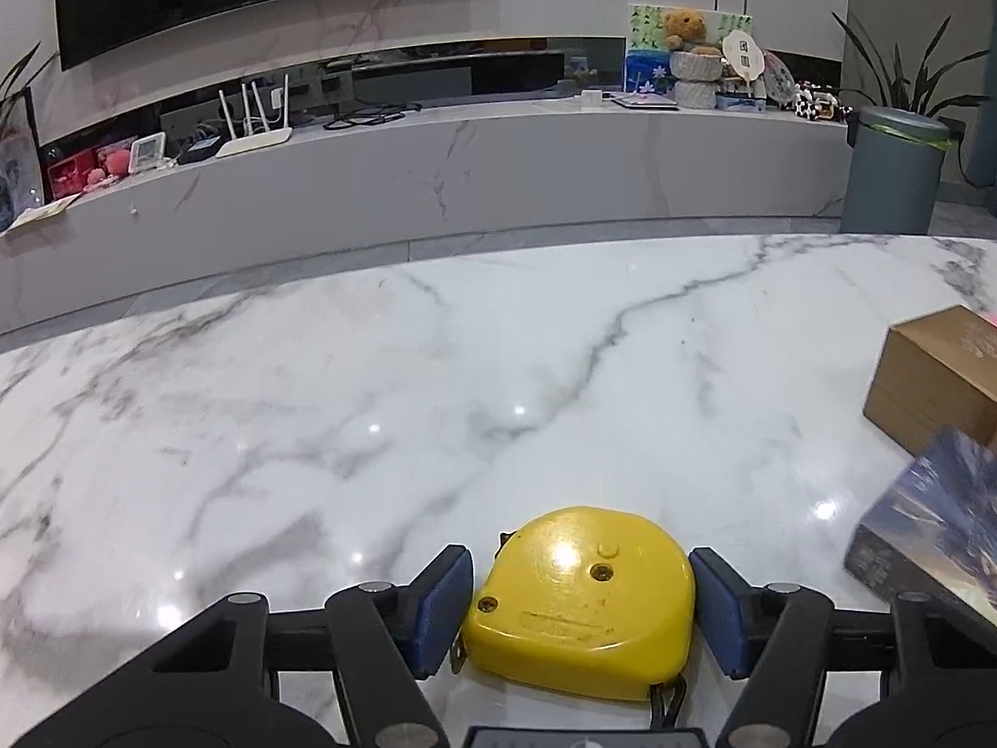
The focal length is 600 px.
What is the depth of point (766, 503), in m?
0.191
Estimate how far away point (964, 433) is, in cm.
18.4
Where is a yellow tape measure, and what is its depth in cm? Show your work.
Location: (580, 604)
Opposite edges: (485, 580), (693, 623)
Apparent size = sqrt((693 - 485)**2 + (623 - 580)**2) = 212 px
True size ~ 4.9 cm
Distance = focal length * true size / apparent size = 600 * 4.9 / 212 = 13.9 cm
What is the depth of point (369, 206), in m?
1.353
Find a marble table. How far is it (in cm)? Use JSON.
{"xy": [423, 366], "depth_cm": 25.2}
